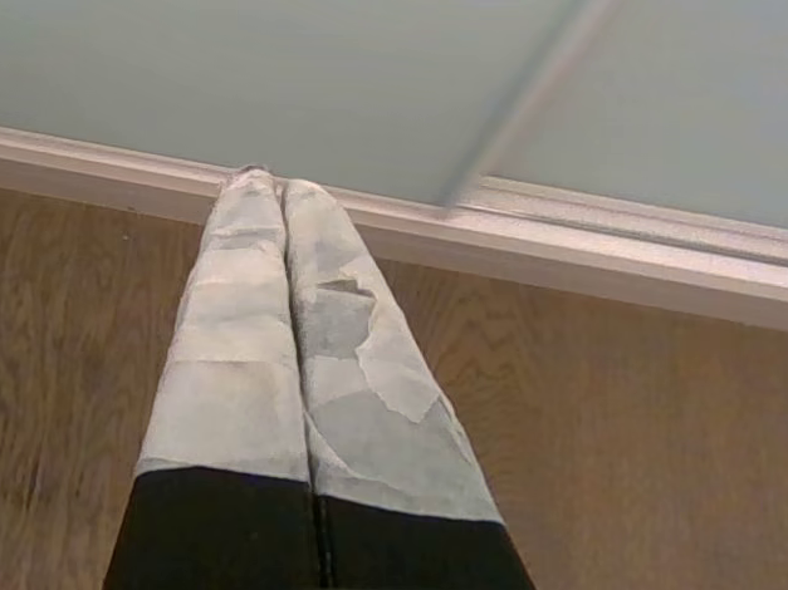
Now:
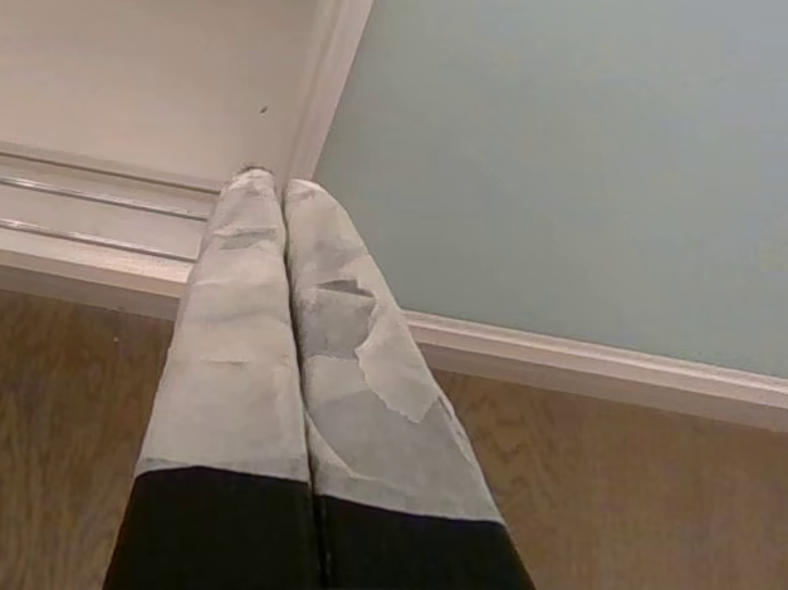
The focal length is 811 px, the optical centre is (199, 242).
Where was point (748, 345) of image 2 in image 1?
[719, 227]
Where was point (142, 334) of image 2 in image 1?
[150, 233]
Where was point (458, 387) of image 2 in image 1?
[447, 286]
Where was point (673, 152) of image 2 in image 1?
[639, 7]
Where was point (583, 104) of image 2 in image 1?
out of view
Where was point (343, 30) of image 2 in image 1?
out of view
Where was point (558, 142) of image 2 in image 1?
out of view
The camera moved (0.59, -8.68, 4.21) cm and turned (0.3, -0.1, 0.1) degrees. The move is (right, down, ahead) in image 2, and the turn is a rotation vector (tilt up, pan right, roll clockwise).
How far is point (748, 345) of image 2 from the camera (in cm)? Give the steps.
In image 1: (719, 227)
Lens distortion: too large to triangulate
Depth by eye ≈ 59.9 cm
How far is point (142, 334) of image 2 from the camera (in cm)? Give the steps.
In image 1: (150, 233)
Lens distortion: small
With the camera's turn undone = (150, 233) rotated by (-0.3, 0.1, -0.1) degrees = (151, 237)
Shift in y = 237 − 334 = -97 px
Pixels from centre = 237 − 242 = -5 px
Depth = (focal length × move down − pixels from centre × move ahead) ÷ shift = (811 × (-8.68) − (-5) × 4.21) ÷ (-97) = (-7039.48 − (-21.05)) ÷ (-97) = -7018.43 ÷ (-97) = 72.4 cm
